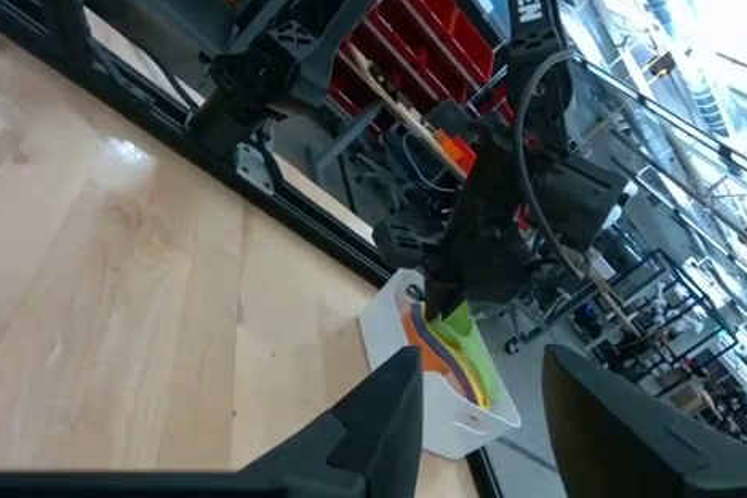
[INFO] fingers to the basket at pixel (445, 385) forward along the gripper's pointing direction: 306 mm
[INFO] Wrist image vertical direction from the gripper's centerline for the basket at pixel (445, 385): down
